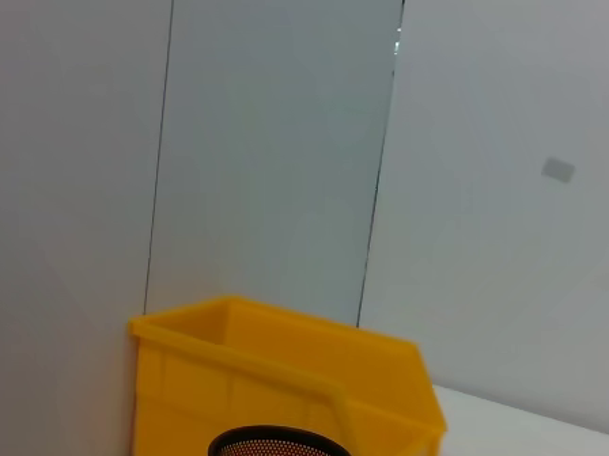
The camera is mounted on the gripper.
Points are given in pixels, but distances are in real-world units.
Prompt: How long would a straight line from the spot at (295, 183) to the spot at (248, 301) be?
Response: ~14.5 cm

Prompt: At what distance from the camera does the spot at (248, 301) appear?
Response: ~72.5 cm

Prompt: Check: the spot at (242, 215) nearer than 200 cm to camera?
Response: yes

Prompt: How far is the spot at (589, 335) from me, looking through this camera?
Response: ~88.4 cm

Prompt: Report the depth value at the spot at (295, 183).
Response: ~81.1 cm

Prompt: Work out how far the spot at (469, 364) is from the camera's viewpoint.
Response: ~94.3 cm

Prompt: what is distance of the spot at (420, 209) to the camera
Response: ~95.4 cm

Prompt: Guess how far the spot at (288, 268) is from the lens.
Response: ~83.1 cm

